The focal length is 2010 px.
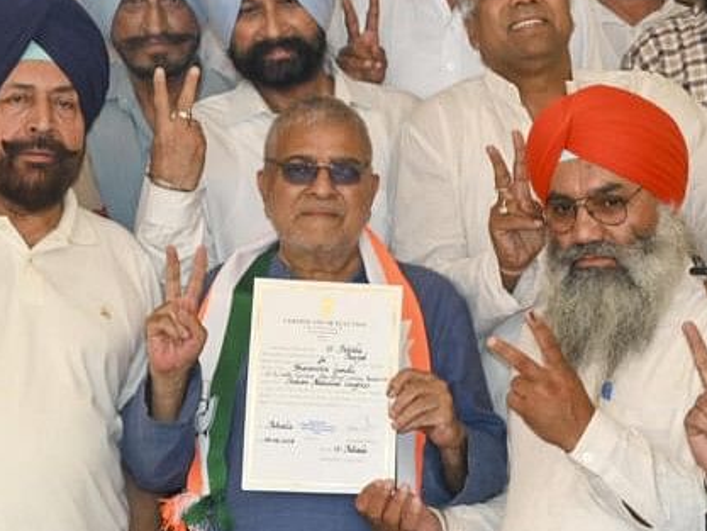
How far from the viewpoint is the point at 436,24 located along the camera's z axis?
5977 mm

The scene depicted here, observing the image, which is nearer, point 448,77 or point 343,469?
point 343,469

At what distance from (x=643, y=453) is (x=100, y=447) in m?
1.22

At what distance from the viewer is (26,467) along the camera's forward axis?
4366mm

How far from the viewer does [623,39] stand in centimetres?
612

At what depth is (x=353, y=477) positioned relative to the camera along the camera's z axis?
4.52m

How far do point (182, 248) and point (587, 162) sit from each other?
3.39ft

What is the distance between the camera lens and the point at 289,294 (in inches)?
181

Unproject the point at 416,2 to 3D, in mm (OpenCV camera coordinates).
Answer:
(188, -787, 6023)

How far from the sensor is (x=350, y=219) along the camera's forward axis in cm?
473

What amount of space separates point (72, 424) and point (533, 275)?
1157 mm

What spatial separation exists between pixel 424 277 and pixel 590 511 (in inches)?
31.1

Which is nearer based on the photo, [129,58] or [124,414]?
[124,414]

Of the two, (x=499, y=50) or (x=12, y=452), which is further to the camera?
(x=499, y=50)

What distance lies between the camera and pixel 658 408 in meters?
4.32

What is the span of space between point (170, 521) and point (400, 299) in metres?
0.73

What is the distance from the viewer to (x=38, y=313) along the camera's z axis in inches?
177

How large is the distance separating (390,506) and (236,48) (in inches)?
59.6

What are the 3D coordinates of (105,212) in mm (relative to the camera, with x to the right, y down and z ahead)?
(-698, -148, 5658)

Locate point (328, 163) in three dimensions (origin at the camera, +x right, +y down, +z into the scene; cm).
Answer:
(-6, -24, 475)

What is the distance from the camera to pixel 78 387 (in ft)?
14.7
